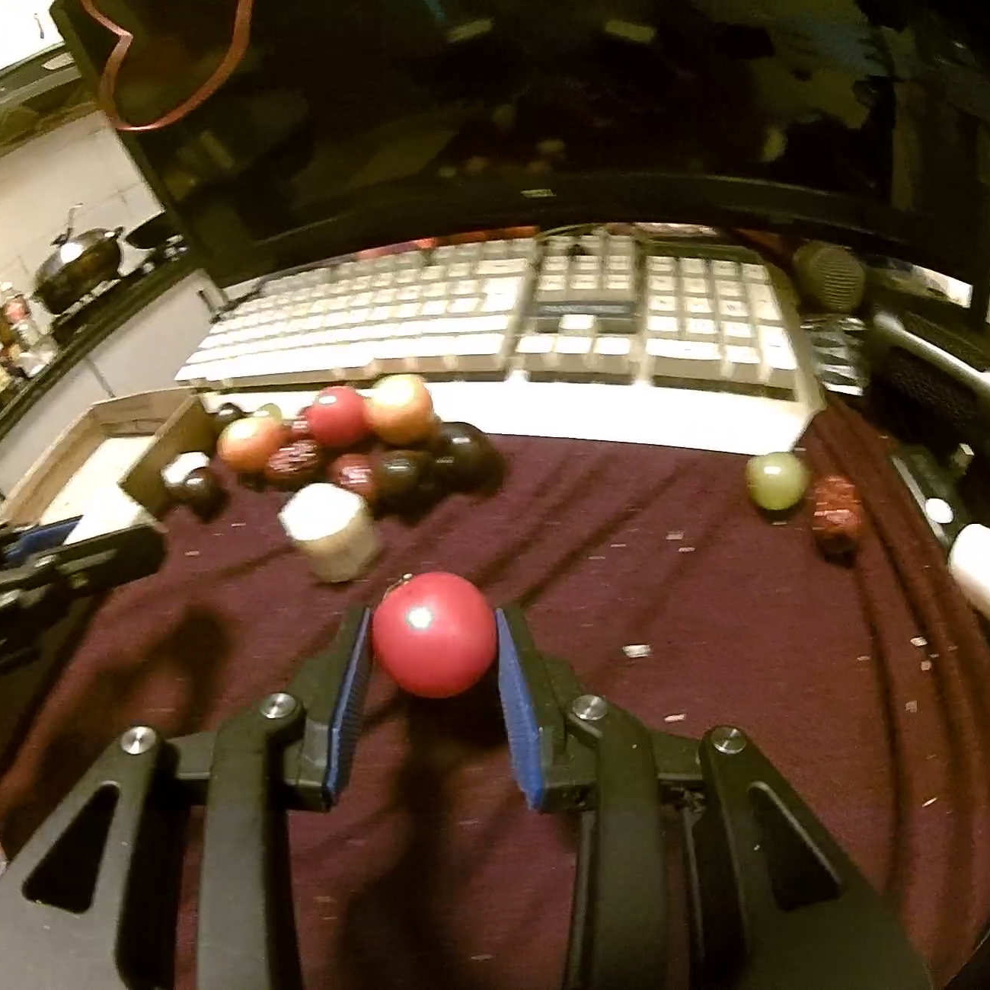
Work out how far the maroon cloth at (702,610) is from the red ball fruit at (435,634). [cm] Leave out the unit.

8.6

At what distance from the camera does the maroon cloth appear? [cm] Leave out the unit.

12.6

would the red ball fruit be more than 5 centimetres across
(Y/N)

N

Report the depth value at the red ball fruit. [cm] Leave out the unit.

10.6

